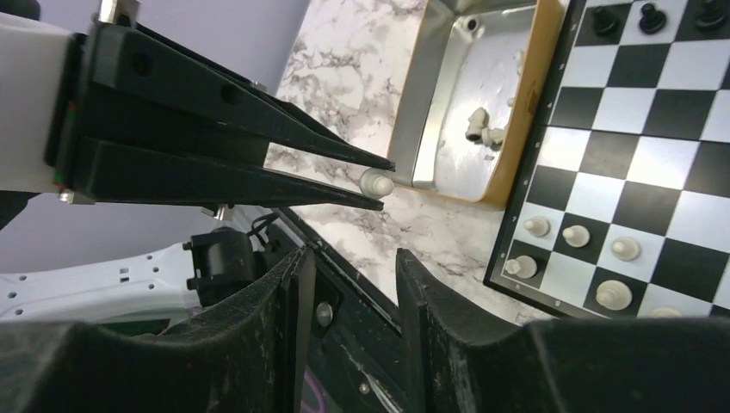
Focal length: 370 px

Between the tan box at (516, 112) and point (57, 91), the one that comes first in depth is point (57, 91).
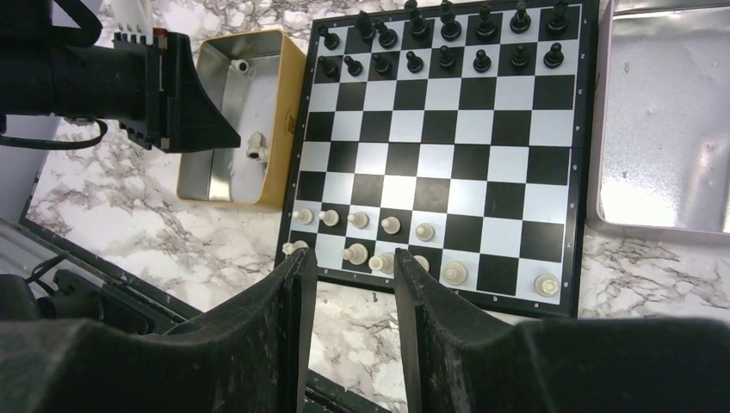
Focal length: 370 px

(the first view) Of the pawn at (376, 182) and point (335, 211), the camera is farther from point (335, 211).
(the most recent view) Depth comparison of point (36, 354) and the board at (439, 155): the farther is the board at (439, 155).
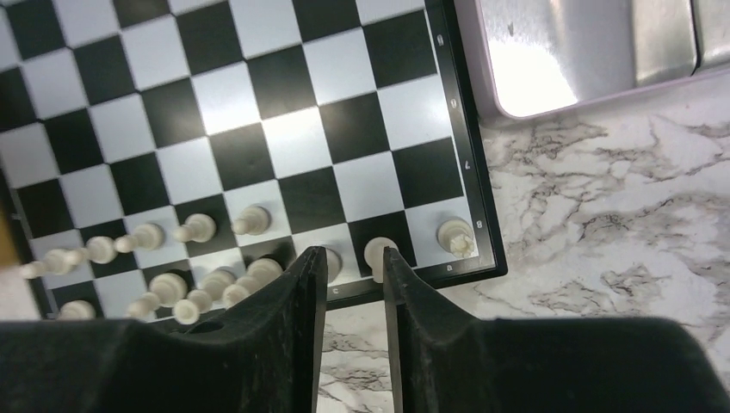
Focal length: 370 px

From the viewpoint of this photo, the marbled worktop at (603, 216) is 8 inches away.
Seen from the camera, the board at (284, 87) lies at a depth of 8 inches.
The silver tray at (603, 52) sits 7 inches from the camera.
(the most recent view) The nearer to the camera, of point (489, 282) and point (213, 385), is point (213, 385).
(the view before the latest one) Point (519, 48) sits 12 inches from the camera.
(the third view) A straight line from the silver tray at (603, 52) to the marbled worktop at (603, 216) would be 3 inches long.
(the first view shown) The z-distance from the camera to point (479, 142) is 14 inches.
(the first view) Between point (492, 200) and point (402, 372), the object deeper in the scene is point (402, 372).
